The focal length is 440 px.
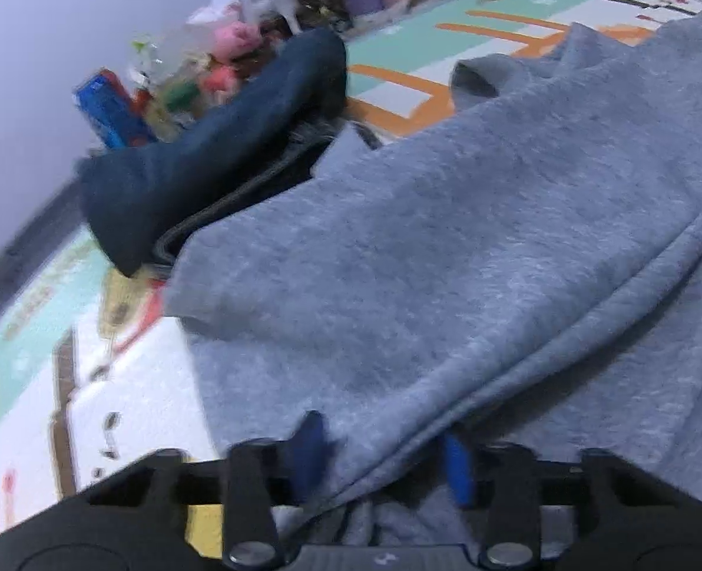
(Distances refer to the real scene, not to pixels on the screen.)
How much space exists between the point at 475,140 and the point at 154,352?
0.249 m

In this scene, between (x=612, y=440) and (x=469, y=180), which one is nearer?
(x=612, y=440)

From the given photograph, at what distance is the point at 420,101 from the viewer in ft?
1.306

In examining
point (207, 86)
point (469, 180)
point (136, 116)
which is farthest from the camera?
point (207, 86)

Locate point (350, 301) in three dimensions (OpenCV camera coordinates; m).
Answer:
(0.000, 0.007, 0.178)

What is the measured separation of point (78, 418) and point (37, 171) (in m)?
1.169

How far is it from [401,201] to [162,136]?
0.493m

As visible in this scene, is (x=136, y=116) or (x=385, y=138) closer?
(x=385, y=138)

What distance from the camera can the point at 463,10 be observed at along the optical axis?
1.826 ft

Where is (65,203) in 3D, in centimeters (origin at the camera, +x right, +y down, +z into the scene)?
(-89.3, -26.9, 114.9)

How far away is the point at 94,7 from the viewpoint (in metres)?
0.903

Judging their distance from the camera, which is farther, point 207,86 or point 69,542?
point 207,86

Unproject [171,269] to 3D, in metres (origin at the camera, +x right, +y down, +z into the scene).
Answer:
(-0.137, -0.013, 0.316)

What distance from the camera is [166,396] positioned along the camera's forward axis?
10.26 inches

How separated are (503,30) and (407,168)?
416 mm

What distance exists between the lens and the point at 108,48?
99.4 centimetres

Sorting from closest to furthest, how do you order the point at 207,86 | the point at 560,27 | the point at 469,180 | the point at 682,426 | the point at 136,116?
the point at 682,426 → the point at 469,180 → the point at 560,27 → the point at 136,116 → the point at 207,86

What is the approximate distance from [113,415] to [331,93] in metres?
0.311

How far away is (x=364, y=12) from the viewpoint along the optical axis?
69.9 cm

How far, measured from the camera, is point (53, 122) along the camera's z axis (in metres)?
1.019

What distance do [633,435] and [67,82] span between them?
1419 millimetres

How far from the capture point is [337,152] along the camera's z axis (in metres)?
0.280

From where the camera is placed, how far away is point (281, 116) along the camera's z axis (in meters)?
0.336
